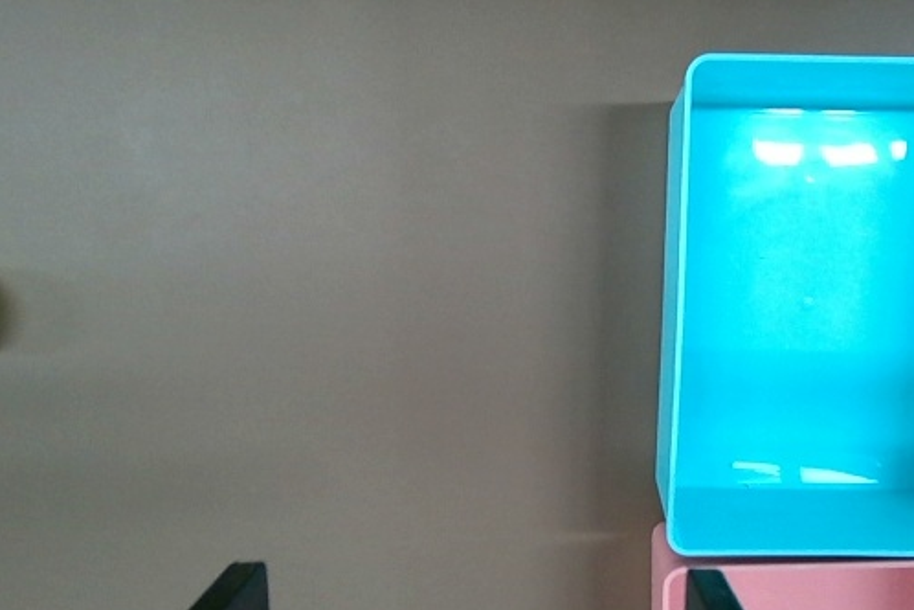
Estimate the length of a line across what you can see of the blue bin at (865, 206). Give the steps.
Actual size ≈ 32.0 cm
Edge pixels: (857, 554), (874, 58)
Apparent size = √((874 − 857)² + (554 − 58)²) = 496 px
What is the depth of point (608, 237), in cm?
54.5
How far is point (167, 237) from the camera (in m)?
0.547
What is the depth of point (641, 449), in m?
0.566
